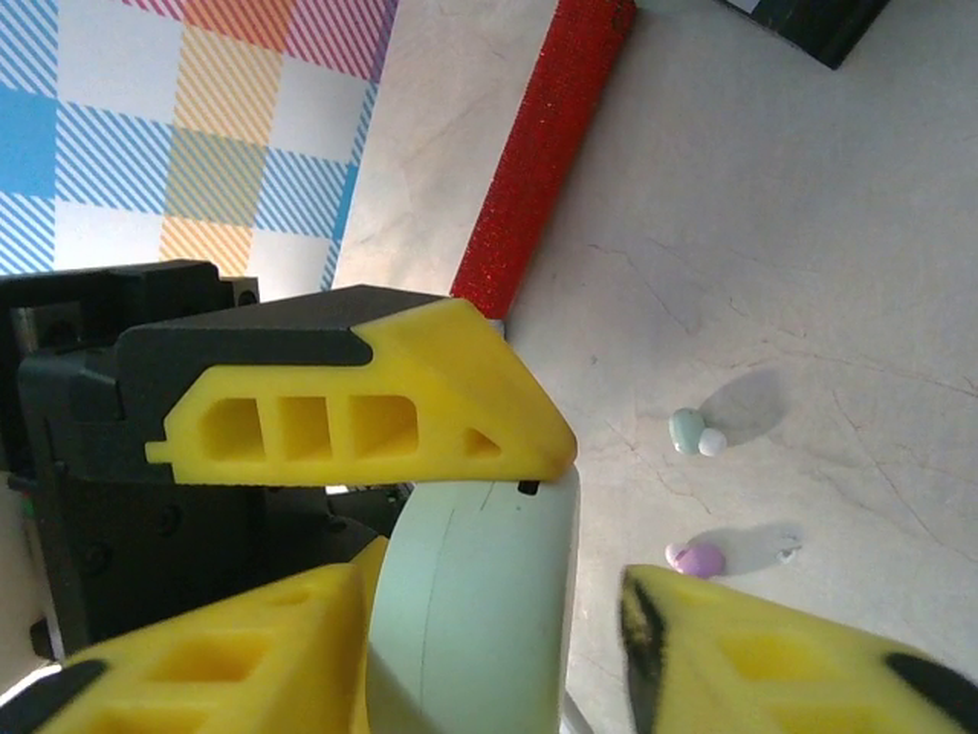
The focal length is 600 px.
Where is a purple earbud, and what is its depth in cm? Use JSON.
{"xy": [699, 561], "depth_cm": 26.8}
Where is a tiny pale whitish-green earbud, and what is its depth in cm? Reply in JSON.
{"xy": [691, 430], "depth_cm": 26.9}
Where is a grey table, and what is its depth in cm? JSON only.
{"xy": [795, 230], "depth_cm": 24.4}
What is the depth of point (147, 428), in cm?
9.3
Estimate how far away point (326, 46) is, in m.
0.58
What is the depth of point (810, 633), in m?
0.07
